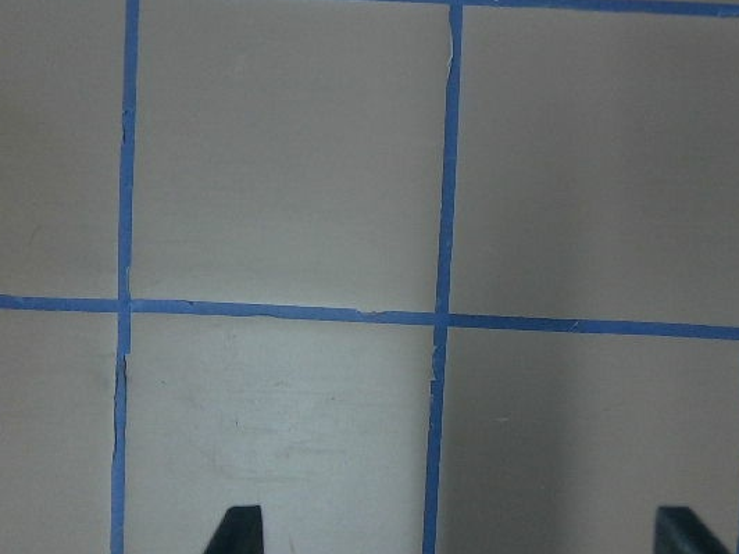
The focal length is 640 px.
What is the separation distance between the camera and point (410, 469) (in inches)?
19.19

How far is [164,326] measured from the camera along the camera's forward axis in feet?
1.628

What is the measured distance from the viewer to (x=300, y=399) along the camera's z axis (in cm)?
49.1

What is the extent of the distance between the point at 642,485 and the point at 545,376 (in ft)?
0.366

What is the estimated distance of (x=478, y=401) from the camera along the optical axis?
48.3 cm

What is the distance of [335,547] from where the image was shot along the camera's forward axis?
493 mm

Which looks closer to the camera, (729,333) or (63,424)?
(729,333)

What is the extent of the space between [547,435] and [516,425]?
0.025 m

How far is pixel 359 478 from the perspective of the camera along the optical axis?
49.0 cm

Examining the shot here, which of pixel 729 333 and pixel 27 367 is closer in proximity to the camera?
pixel 729 333

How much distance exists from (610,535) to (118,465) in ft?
1.247

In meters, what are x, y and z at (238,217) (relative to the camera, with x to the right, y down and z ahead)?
(-0.098, -0.045, 0.491)

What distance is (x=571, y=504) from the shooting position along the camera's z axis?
0.481 meters

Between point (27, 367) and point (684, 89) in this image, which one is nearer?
point (684, 89)

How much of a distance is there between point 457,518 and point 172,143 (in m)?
0.356

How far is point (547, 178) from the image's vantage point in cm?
47.6

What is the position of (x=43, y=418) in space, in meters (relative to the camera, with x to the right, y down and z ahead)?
(-0.249, 0.109, 0.504)

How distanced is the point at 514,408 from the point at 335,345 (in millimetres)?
144

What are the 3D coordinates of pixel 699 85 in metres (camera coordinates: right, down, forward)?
(0.244, -0.142, 0.467)

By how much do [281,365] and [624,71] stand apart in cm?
33.7

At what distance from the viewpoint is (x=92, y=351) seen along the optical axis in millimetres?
500
